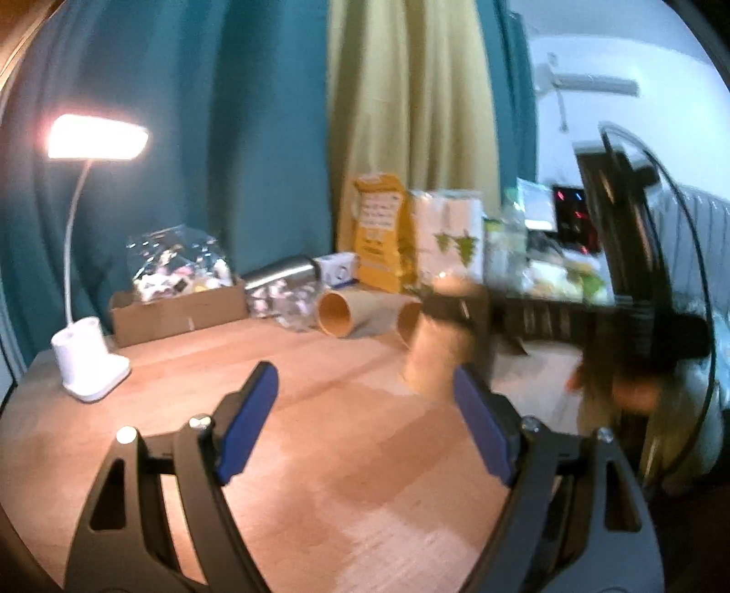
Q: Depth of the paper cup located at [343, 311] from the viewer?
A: 17.1 inches
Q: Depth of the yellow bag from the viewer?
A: 23.5 inches
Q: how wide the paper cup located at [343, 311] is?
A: 3.5 inches
